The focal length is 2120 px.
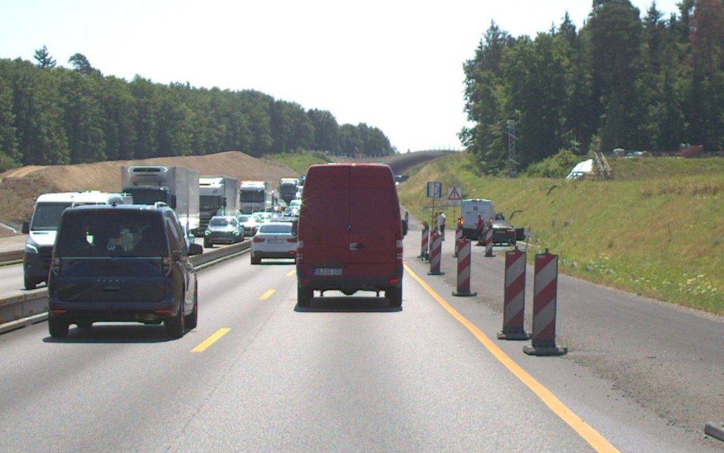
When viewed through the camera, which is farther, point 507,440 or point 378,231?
point 378,231

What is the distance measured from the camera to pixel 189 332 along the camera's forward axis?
27.9 metres

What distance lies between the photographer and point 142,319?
27.7 m

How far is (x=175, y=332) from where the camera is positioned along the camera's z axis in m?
29.7

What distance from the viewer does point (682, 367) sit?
2359cm

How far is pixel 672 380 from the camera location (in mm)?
21511

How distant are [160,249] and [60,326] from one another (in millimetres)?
1687

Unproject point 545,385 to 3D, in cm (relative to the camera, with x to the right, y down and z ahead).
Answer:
(177, 152, 2047)

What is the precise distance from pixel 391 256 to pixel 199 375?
52.9ft

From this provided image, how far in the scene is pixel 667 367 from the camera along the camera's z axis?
2359 centimetres

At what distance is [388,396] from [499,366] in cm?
430

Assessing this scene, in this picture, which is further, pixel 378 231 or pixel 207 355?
pixel 378 231

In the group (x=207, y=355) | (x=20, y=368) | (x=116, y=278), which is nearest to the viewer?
(x=20, y=368)

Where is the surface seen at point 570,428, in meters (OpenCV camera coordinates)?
(1.61, 1.54, 16.34)

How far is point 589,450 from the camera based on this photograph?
1477cm

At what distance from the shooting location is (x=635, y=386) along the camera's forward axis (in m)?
20.6

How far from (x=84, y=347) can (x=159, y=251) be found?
1.89 m

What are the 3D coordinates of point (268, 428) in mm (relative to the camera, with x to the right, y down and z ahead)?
(-712, 1525, 16158)

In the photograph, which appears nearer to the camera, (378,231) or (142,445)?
(142,445)

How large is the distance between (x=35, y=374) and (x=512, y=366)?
17.4 ft

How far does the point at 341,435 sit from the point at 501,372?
6908 millimetres

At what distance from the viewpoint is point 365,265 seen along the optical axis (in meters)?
37.7

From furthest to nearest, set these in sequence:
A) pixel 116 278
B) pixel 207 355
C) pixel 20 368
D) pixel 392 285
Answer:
1. pixel 392 285
2. pixel 116 278
3. pixel 207 355
4. pixel 20 368
